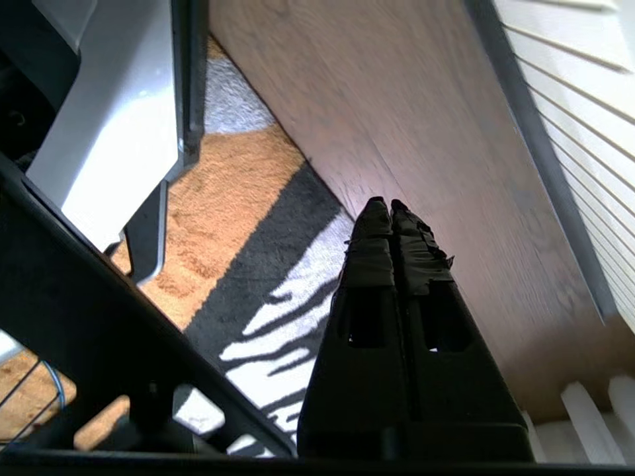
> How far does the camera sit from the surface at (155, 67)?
Roughly 305mm.
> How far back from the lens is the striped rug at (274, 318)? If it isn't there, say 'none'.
Roughly 730mm.
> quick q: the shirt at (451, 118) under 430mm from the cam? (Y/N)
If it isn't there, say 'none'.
none
